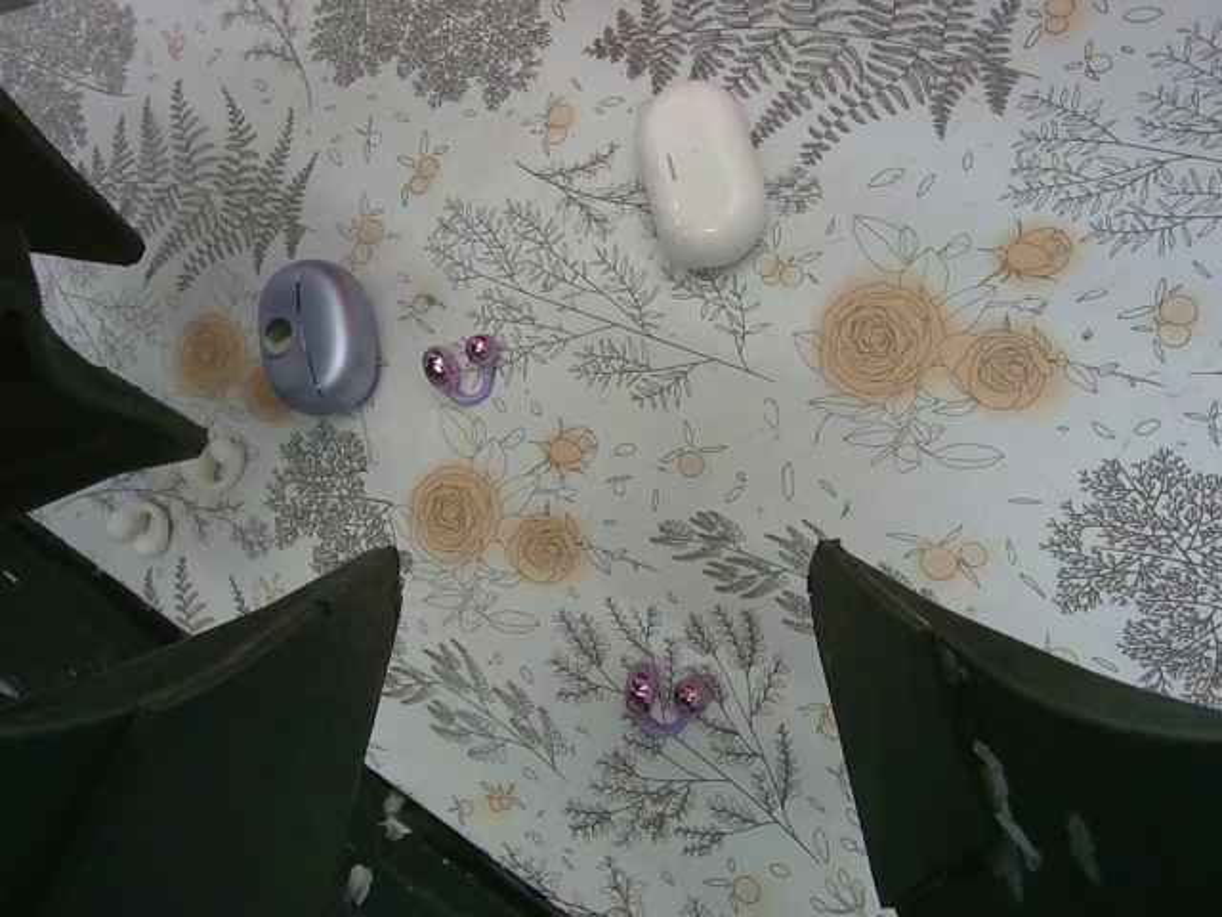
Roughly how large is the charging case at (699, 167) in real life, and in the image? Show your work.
Real span ≈ 6.6 cm
Endpoints: (676, 84), (726, 265)
Span in the image = √((726 − 676)² + (265 − 84)²) = 188 px
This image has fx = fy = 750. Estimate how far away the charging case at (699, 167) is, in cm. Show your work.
Depth = focal length × real span / span in the image = 750 × 6.6 / 188 = 26.3 cm
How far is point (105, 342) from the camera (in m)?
0.36
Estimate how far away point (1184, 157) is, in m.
0.23
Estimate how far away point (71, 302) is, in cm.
37.2
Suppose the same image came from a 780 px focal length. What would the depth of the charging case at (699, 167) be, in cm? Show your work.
Depth = focal length × real span / span in the image = 780 × 6.6 / 188 = 27.4 cm
